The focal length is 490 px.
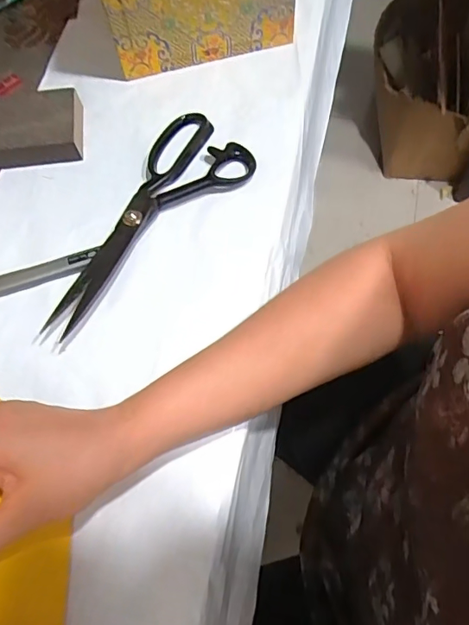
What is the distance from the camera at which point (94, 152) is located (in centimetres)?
48.2

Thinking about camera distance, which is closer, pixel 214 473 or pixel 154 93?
pixel 214 473

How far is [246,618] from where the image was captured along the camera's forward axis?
1.231ft

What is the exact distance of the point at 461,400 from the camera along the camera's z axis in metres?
0.24

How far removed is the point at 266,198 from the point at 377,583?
313 millimetres

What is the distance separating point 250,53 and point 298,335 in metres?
0.35

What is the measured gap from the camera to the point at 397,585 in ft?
0.98

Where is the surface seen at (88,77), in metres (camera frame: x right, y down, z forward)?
(-0.149, -0.242, 0.513)

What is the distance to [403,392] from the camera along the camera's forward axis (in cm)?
43.7

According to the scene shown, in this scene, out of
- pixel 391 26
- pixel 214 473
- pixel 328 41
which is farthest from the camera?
pixel 391 26

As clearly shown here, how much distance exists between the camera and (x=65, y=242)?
443 millimetres

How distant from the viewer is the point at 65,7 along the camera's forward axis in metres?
0.56

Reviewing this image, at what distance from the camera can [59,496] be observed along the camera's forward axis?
29.4 cm

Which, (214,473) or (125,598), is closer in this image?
(125,598)

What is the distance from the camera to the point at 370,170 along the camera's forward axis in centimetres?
132.9

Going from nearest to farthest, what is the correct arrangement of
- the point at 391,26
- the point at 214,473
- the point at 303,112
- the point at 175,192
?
the point at 214,473
the point at 175,192
the point at 303,112
the point at 391,26

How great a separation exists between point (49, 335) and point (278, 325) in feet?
0.61

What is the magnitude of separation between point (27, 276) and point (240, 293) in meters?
0.18

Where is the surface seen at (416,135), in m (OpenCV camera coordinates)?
(0.448, -0.436, 1.177)

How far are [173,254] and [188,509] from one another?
20.6 cm

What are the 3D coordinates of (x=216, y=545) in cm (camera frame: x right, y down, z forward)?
(-1.2, 15.7, 34.1)

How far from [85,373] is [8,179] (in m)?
0.21

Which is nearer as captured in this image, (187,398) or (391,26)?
(187,398)
